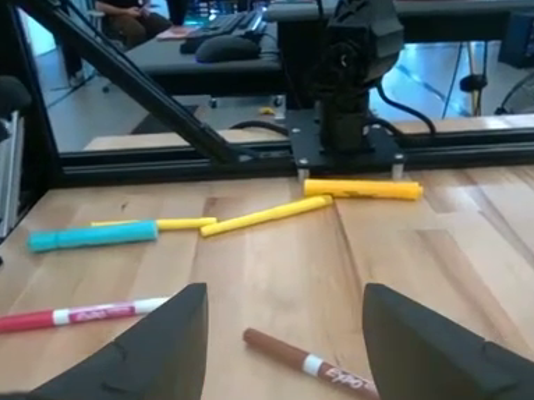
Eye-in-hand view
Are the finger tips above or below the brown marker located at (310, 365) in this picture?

Above.

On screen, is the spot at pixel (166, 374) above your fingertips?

No.

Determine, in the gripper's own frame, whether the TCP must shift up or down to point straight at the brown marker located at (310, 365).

Down.

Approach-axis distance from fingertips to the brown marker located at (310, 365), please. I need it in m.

0.13 metres.

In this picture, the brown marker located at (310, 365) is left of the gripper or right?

Right.

